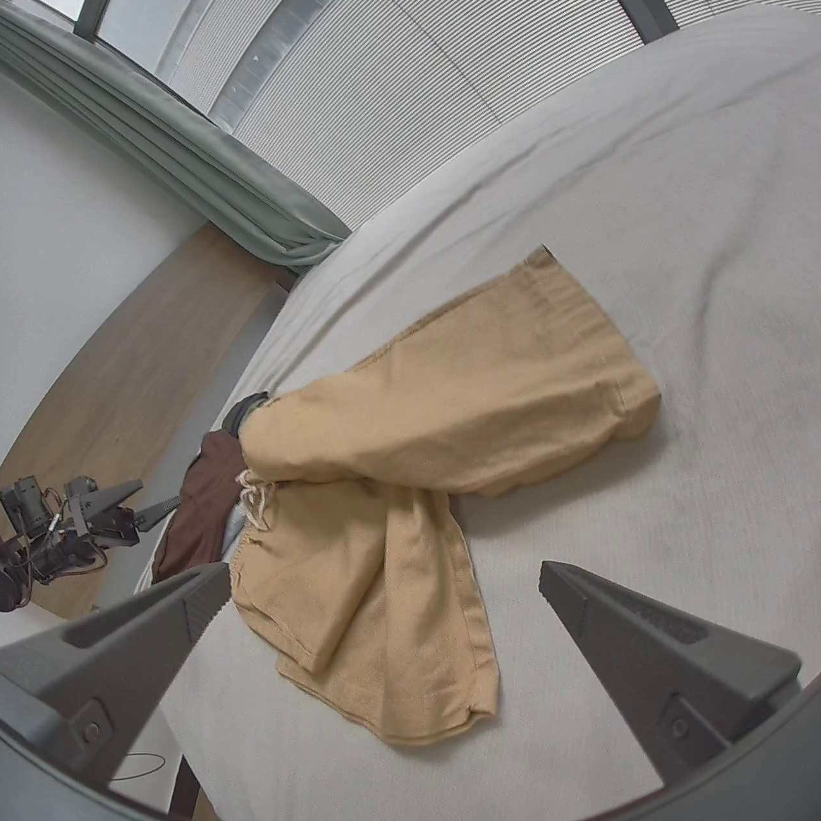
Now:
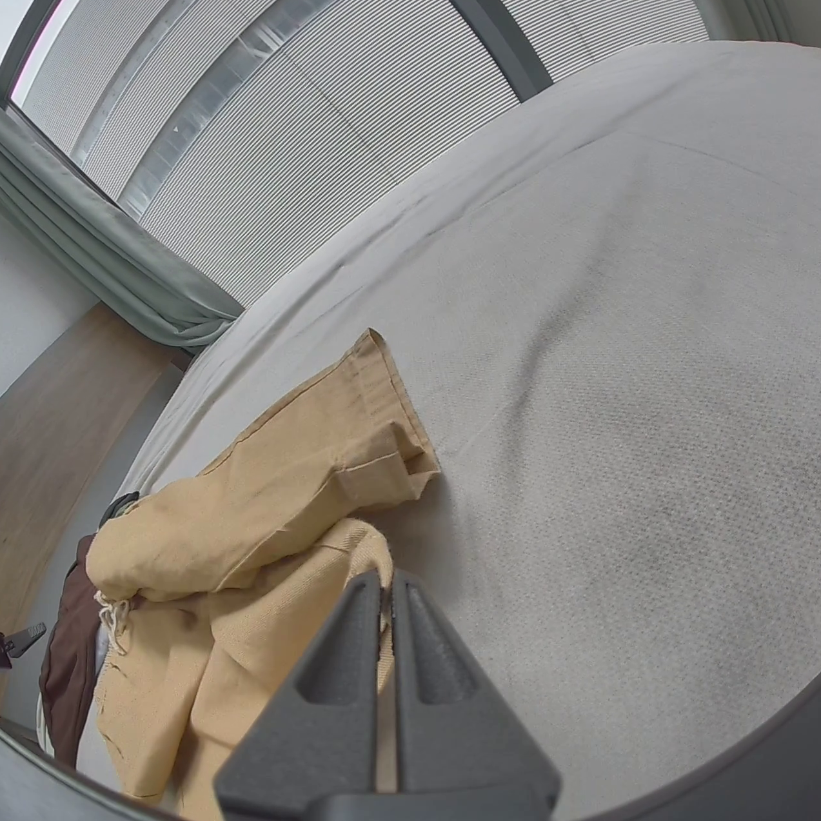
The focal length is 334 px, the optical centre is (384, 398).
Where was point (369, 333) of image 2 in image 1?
[543, 248]
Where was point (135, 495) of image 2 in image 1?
[264, 394]
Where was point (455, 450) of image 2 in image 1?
[648, 341]
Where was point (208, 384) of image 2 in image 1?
[329, 298]
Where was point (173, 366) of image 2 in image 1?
[277, 285]
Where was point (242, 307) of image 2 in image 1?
[349, 230]
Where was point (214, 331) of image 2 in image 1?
[321, 252]
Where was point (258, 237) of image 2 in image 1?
[369, 160]
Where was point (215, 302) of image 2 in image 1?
[323, 223]
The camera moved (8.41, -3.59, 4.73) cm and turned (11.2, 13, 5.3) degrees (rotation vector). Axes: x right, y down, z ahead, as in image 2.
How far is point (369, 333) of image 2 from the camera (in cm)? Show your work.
Match in image 1: (543, 248)
Lens distortion: too large to triangulate
Depth by eye: about 29.0 cm
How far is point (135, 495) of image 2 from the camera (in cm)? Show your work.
Match in image 1: (264, 394)
Lens distortion: too large to triangulate
Depth by eye: about 50.5 cm
